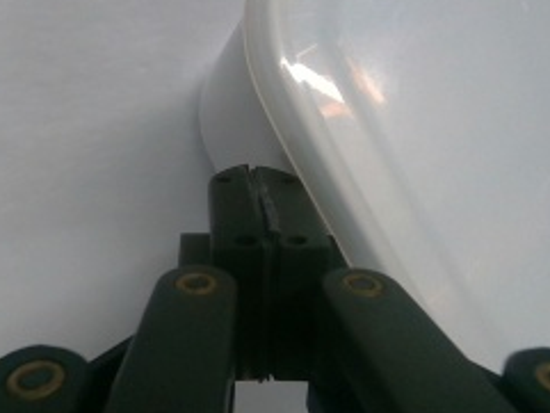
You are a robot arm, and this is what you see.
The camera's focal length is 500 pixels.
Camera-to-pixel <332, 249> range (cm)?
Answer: Relative to the camera, pixel <332, 249> sits at a depth of 9.2 cm.
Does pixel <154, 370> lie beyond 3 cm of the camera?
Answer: yes
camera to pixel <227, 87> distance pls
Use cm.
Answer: From the viewpoint of this photo, pixel <227, 87> is 12.8 cm away.
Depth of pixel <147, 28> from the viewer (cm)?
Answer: The camera's distance to pixel <147, 28> comes out to 14.4 cm.
